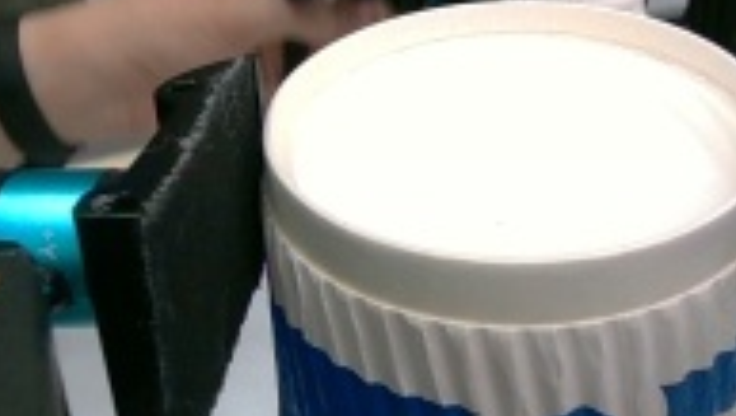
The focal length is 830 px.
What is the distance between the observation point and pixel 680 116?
0.096 m

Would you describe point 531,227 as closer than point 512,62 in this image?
Yes

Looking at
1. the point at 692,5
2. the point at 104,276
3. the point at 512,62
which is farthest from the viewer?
the point at 692,5

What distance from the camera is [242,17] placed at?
326mm

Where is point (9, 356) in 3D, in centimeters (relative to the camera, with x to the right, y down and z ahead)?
(-2.6, 1.1, 6.5)

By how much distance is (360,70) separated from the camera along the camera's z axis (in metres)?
0.113

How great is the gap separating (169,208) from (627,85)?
2.34 inches

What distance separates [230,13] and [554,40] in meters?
0.224

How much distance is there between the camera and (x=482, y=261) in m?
0.074

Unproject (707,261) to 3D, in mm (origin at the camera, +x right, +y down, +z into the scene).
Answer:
(33, 5, 77)

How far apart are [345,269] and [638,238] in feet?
0.093

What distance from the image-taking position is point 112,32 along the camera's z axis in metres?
0.339

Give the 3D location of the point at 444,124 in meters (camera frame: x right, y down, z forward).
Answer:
(0.009, -0.010, 0.098)

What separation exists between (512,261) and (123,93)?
301 millimetres

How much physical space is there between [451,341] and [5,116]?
0.321 m

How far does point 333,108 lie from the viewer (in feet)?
0.335

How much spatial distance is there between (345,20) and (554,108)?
0.238 metres

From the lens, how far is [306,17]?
0.323m

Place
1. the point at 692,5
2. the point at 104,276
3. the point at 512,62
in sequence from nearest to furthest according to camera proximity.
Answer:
1. the point at 104,276
2. the point at 512,62
3. the point at 692,5

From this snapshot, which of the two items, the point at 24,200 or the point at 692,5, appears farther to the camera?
the point at 692,5

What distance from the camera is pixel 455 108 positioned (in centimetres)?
10.1

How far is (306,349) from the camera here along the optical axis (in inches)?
3.53
